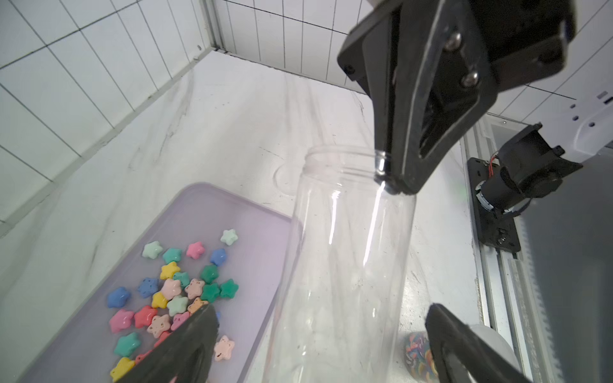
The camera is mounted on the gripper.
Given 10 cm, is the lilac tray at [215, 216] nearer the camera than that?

no

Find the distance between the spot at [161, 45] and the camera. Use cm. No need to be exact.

48 cm

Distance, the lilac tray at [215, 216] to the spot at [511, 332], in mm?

478 mm

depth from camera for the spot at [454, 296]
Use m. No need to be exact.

0.33 m

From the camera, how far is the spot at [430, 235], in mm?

381 mm

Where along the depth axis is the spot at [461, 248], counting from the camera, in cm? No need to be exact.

38 cm

